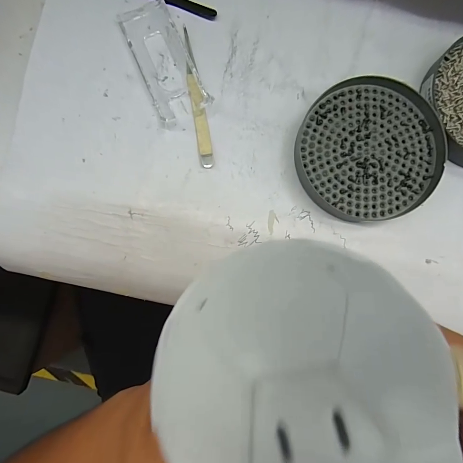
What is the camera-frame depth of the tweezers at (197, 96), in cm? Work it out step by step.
Edges: (184, 26), (208, 168)
Actual size parallel to the image plane ~ 12.3 cm
Apparent size = sqrt((208 - 184)**2 + (168 - 26)**2) = 144 px
Focal length ~ 290 px
Depth = focal length * actual size / apparent size = 290 * 12.3 / 144 = 24.8 cm
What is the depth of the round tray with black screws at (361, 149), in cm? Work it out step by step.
Edges: (294, 149), (447, 149)
Actual size parallel to the image plane ~ 12.5 cm
Apparent size = 447 - 294 = 153 px
Depth = focal length * actual size / apparent size = 290 * 12.5 / 153 = 23.7 cm
